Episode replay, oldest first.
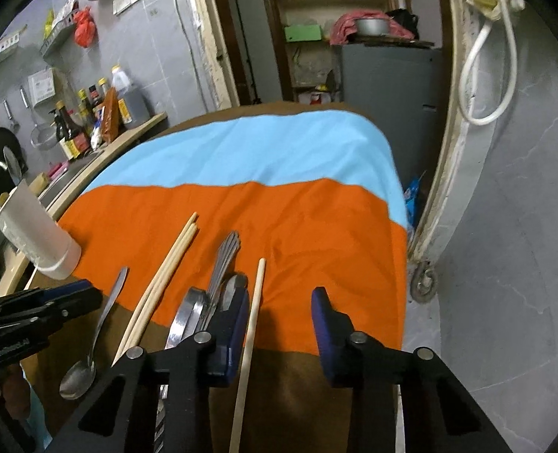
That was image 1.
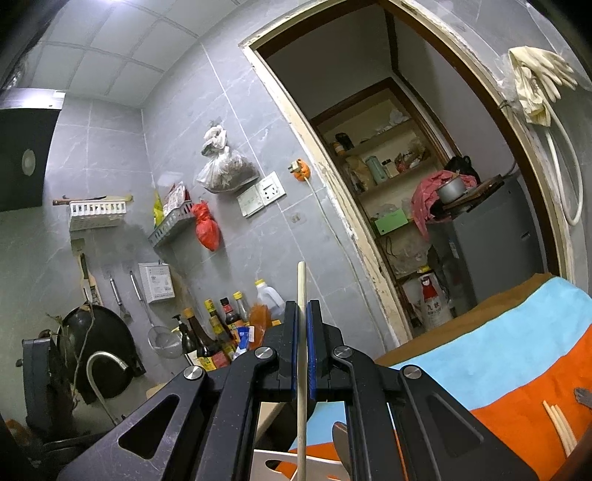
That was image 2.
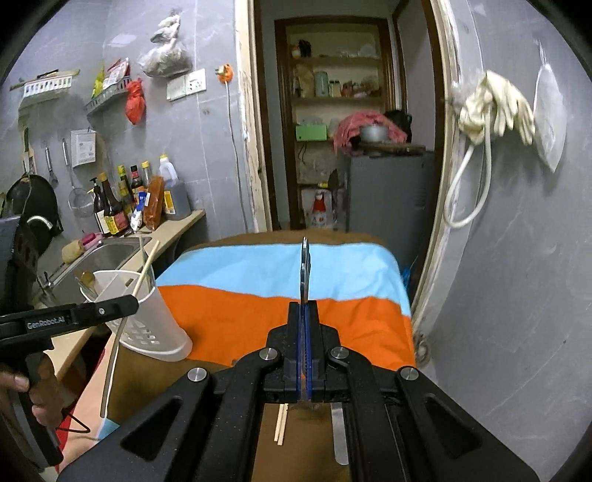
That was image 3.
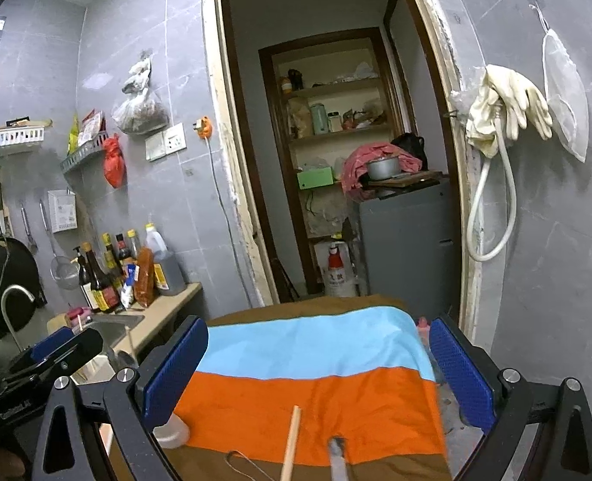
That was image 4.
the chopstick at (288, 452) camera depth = 25 cm
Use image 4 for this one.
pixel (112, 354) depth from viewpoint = 23 cm
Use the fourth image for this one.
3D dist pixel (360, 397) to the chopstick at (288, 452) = 13 cm
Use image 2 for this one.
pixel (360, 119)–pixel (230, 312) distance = 195 cm
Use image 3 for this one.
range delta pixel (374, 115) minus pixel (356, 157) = 40 cm
